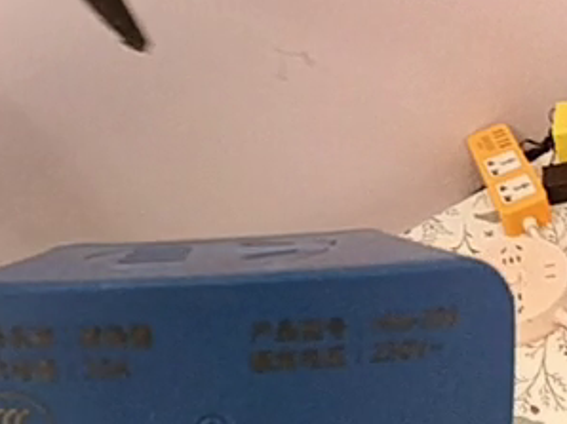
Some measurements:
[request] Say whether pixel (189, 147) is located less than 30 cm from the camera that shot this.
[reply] Nope
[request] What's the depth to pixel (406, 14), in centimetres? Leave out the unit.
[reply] 63.3
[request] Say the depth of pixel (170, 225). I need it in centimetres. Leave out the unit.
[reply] 68.5
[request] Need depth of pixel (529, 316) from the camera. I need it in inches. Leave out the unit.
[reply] 18.7
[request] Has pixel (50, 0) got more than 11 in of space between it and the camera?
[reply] Yep
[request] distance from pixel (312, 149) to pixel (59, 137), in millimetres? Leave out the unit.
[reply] 261
